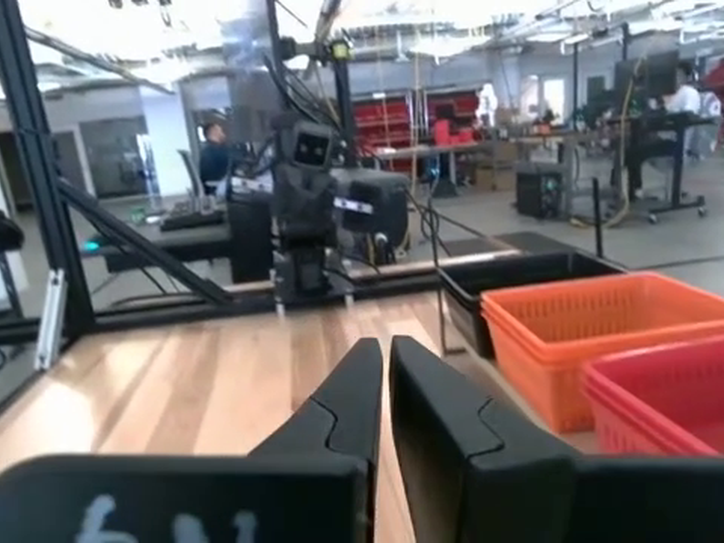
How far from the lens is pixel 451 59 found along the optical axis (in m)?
4.388

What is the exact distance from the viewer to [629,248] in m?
3.781

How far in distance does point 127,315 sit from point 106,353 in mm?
107

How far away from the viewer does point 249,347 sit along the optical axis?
662mm

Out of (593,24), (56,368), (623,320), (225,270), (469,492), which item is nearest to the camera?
(469,492)

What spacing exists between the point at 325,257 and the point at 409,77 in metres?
3.848

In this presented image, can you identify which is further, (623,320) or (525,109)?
(525,109)

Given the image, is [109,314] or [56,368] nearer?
[56,368]

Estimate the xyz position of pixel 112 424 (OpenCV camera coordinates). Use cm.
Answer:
(-26.8, 16.4, 50.7)

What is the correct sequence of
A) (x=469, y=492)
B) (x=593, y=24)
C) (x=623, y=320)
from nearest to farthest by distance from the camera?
(x=469, y=492), (x=623, y=320), (x=593, y=24)

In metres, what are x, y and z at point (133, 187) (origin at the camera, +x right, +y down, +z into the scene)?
(-1.800, -0.657, 3.745)

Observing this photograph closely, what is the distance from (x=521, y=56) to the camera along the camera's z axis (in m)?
4.495

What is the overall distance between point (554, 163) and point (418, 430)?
5.470m

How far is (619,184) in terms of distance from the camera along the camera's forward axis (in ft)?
16.620

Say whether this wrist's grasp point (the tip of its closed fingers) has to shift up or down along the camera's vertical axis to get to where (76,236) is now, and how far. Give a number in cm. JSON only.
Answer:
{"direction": "up", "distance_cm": 7.5}

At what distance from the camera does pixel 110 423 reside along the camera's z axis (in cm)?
50.7

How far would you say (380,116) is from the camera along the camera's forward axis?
4.269 m

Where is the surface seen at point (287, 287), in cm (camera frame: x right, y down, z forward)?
(-12.3, 2.6, 79.0)

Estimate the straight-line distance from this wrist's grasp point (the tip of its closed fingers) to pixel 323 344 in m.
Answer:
0.551

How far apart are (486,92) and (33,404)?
458.0 centimetres

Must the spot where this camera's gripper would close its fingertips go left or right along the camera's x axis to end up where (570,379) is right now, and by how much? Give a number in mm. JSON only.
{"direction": "right", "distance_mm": 135}

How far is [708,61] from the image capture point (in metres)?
4.870

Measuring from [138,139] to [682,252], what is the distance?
4.120 meters

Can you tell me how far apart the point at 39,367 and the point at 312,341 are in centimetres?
38.1

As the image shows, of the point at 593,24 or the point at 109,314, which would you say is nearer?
the point at 109,314

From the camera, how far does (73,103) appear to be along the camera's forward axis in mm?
3570

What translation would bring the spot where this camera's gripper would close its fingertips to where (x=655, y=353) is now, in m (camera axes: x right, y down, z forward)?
(0.177, 0.032, 0.203)
